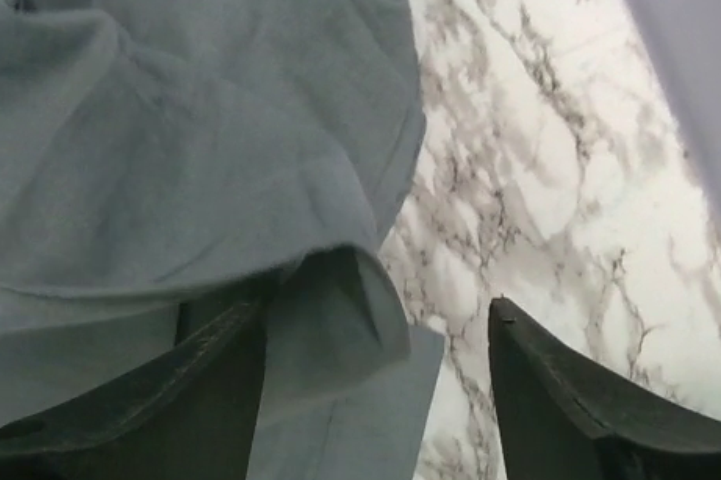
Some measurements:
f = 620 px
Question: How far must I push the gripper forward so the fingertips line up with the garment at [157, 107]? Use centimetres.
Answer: 11.9 cm.

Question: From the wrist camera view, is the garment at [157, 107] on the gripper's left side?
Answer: Yes.

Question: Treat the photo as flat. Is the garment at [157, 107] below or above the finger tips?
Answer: Above.

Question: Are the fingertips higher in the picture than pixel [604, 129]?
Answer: No.

